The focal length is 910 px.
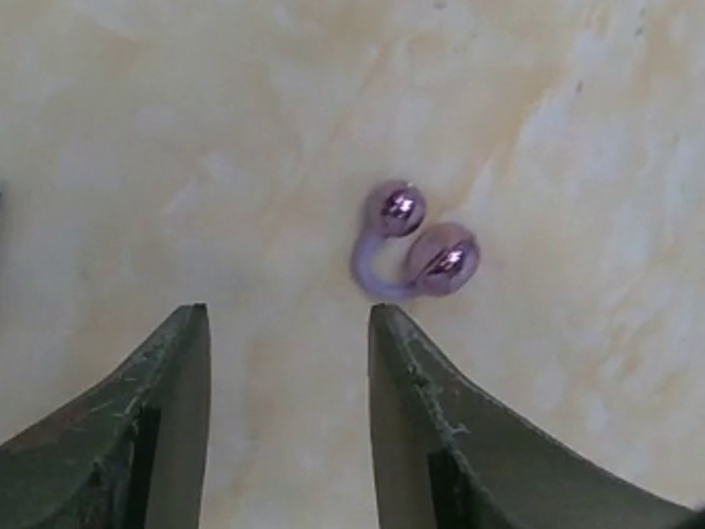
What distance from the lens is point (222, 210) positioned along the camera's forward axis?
0.191 m

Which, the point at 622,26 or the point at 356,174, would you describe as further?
the point at 622,26

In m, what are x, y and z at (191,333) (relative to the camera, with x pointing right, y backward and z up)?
(-0.024, -0.135, -0.010)

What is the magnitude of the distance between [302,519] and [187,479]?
11.7cm

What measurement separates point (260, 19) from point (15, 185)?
59mm

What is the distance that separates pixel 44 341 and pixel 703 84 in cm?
18.2

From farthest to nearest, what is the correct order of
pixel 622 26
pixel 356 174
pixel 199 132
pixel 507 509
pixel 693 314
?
pixel 693 314 > pixel 622 26 > pixel 356 174 > pixel 199 132 > pixel 507 509

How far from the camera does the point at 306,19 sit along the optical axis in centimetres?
18.7

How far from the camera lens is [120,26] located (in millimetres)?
169

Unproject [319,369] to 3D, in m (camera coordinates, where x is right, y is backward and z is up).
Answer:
(-0.008, -0.216, -0.025)

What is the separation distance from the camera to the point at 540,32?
0.707ft

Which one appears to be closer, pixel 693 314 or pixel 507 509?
pixel 507 509

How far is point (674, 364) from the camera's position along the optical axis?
0.276 metres

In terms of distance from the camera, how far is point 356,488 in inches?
9.17

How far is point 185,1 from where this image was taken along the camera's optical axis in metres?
0.173

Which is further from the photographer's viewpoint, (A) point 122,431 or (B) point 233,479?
(B) point 233,479

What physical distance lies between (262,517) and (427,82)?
11.1cm

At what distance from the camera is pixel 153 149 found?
0.590 feet

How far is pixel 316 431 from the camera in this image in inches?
8.72

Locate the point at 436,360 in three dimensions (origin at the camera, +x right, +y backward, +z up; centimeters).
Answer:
(1.1, -12.1, -1.3)

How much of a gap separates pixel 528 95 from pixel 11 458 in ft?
0.535

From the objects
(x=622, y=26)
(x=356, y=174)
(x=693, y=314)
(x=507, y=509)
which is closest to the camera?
(x=507, y=509)

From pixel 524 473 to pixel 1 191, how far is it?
0.121m
